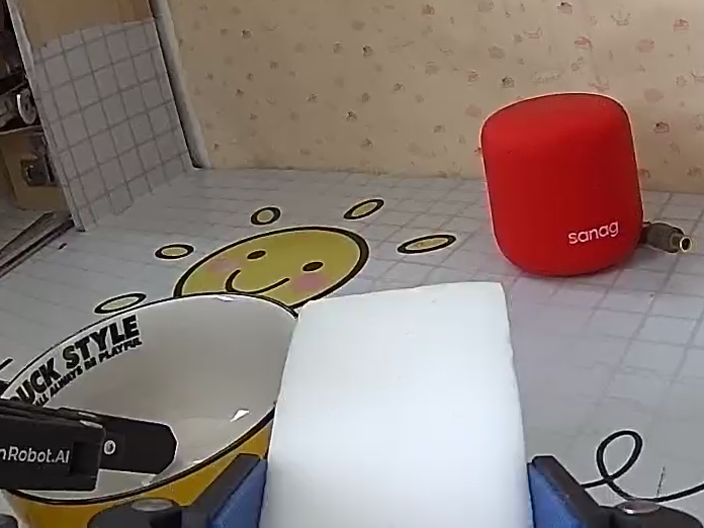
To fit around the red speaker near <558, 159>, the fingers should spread 0.075 m.
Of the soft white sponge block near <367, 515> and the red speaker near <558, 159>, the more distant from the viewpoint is the red speaker.
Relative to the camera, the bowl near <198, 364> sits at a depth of 0.288 m.
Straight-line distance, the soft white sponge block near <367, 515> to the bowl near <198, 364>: 0.176 m.
